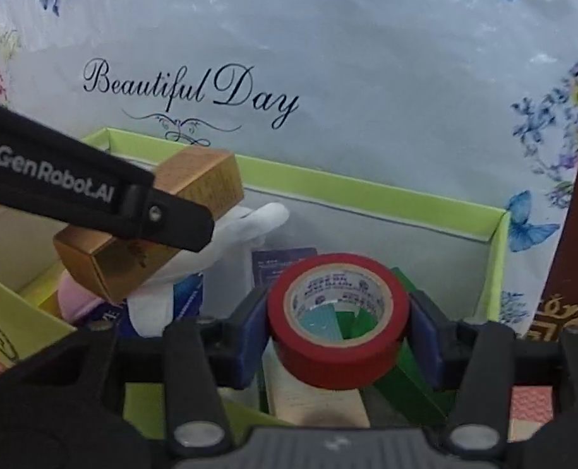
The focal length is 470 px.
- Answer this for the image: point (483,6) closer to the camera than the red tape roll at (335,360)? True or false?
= False
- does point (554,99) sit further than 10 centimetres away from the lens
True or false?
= True
